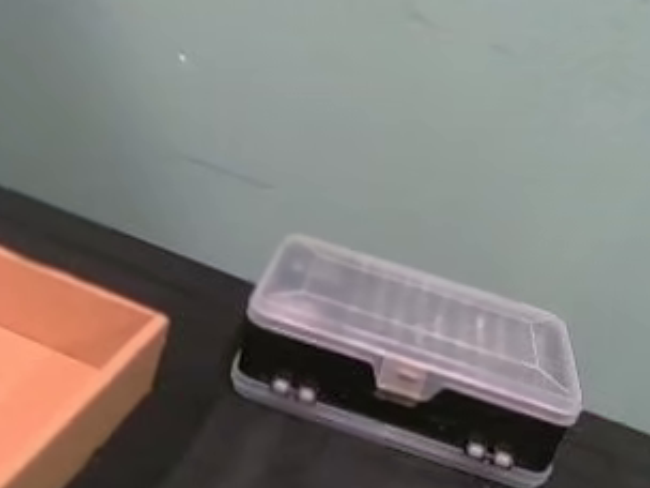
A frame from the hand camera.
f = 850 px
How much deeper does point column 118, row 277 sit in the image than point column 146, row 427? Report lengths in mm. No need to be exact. 101 millimetres
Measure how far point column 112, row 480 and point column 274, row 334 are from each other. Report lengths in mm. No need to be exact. 98 millimetres
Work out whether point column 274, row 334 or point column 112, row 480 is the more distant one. point column 274, row 334
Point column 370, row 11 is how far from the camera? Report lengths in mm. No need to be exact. 692 millimetres
